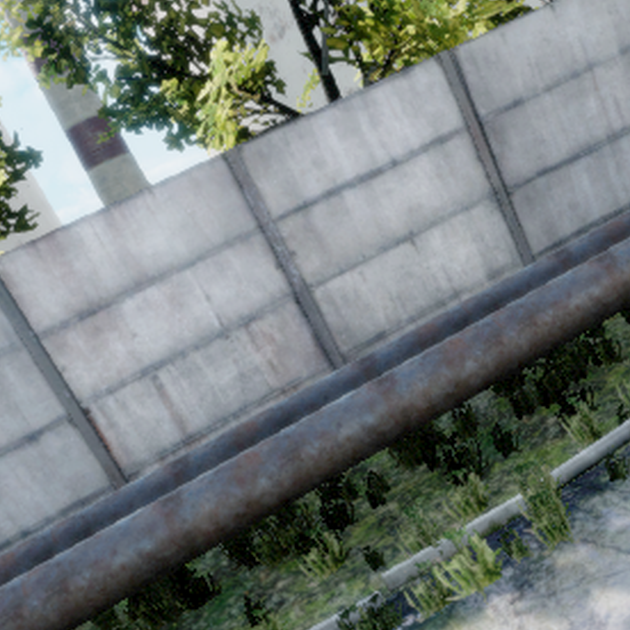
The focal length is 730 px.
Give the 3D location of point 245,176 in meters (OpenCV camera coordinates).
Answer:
(-0.75, -1.58, 8.72)

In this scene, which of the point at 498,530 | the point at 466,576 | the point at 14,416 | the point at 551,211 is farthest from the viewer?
the point at 551,211

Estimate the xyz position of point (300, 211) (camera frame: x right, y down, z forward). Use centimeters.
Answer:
(-13, -123, 891)

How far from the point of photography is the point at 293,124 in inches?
347

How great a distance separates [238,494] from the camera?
597cm

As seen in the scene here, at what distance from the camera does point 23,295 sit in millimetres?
8445

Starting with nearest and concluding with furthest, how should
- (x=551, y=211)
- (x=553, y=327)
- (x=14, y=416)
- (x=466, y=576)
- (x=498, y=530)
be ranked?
(x=466, y=576) → (x=498, y=530) → (x=553, y=327) → (x=14, y=416) → (x=551, y=211)

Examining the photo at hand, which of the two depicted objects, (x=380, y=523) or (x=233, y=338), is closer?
(x=380, y=523)

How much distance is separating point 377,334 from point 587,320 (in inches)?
128

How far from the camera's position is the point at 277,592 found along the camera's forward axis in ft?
21.2

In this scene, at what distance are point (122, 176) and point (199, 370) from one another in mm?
59744

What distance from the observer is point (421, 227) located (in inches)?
363

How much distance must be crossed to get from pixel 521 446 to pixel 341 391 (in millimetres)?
1813

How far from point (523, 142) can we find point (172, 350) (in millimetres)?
5098

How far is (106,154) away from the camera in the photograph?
6508 centimetres

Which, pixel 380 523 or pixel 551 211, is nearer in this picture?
pixel 380 523

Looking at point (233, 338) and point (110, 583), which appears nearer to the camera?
point (110, 583)

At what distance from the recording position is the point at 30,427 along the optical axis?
8.57 metres

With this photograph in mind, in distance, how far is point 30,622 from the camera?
5.74 metres

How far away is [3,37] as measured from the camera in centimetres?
1012

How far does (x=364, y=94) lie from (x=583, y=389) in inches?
177

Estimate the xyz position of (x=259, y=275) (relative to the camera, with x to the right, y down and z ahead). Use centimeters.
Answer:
(-62, -46, 889)

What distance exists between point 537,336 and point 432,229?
10.5 feet
